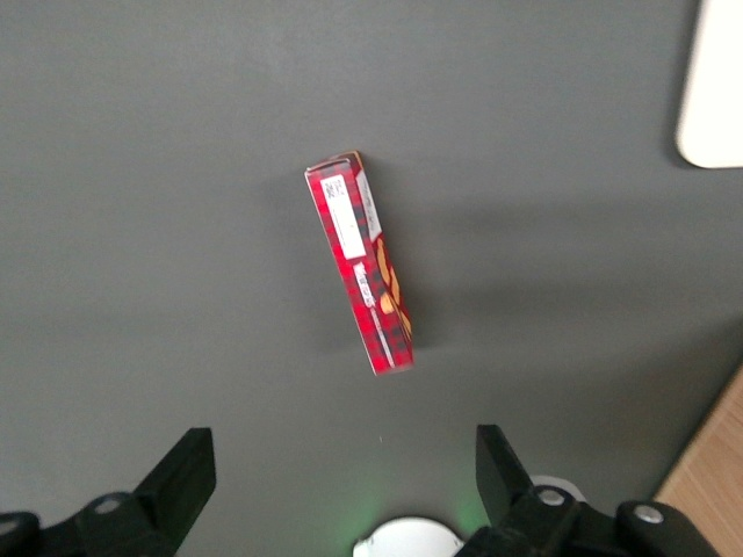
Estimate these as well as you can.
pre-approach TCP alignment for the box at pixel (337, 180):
Left: 1.9 cm / up: 10.3 cm.
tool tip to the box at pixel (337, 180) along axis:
25.3 cm.
